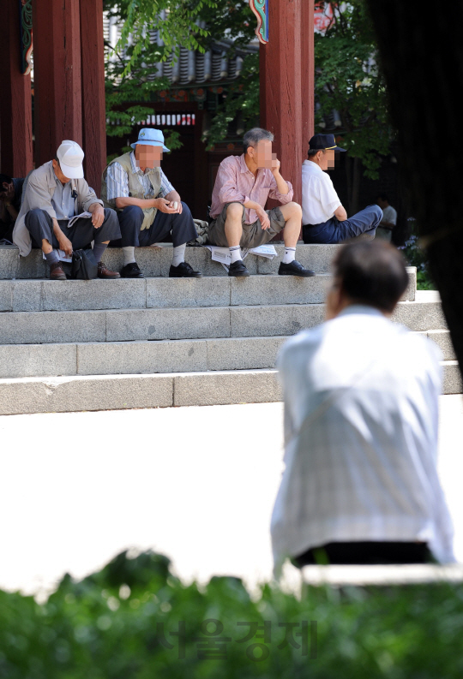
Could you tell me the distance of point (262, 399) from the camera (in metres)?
14.9

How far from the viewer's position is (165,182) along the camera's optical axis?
17016mm

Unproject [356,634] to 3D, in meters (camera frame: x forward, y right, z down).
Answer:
(3.63, 0.27, 0.63)

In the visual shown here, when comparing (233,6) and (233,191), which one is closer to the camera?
(233,191)

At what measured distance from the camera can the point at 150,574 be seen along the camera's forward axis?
461 centimetres

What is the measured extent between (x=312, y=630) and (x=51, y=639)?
0.58 metres

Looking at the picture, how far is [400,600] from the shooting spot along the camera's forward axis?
13.0 feet

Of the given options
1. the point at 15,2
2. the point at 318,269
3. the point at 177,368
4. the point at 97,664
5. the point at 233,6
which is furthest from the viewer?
the point at 233,6

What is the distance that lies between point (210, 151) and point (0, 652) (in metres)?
30.5

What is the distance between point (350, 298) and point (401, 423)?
465 mm

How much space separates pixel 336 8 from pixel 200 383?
18.0m

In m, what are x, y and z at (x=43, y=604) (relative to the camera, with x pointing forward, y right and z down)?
(4.28, -0.47, 0.67)

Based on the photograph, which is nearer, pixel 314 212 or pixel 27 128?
pixel 314 212

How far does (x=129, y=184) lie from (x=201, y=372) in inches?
102

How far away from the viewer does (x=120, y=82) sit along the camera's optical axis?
97.3 ft

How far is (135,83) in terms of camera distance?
28.8m

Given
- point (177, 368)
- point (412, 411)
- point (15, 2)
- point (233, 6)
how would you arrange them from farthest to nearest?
point (233, 6), point (15, 2), point (177, 368), point (412, 411)

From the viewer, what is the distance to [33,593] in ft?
14.8

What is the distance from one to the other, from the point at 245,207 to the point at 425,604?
42.0 ft

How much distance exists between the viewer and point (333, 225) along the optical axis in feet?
61.3

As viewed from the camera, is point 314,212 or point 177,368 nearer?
point 177,368

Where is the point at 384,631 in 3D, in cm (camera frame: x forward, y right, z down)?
(367, 33, 63)

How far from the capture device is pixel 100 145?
21.4 metres
